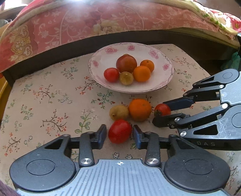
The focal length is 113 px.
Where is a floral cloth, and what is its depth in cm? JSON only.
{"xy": [45, 105], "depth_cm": 19.1}
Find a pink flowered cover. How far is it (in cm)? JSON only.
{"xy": [75, 22], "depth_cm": 22.8}
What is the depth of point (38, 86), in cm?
22.4
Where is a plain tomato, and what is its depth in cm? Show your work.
Position in the image: (120, 131)
Edges: (112, 143), (126, 121)
Apparent size = sqrt((126 - 112)^2 + (143 - 121)^2) = 26 px
Physical size: about 3.4 cm
Depth = focal length * physical size / apparent size = 113 * 3.4 / 26 = 14.8 cm
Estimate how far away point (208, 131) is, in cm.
8.1
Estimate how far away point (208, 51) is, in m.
0.464
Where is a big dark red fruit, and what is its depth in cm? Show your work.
Position in the image: (126, 64)
Edges: (115, 63), (137, 64)
Apparent size = sqrt((137 - 115)^2 + (64 - 63)^2) = 22 px
Physical size: about 4.2 cm
Depth = focal length * physical size / apparent size = 113 * 4.2 / 22 = 21.6 cm
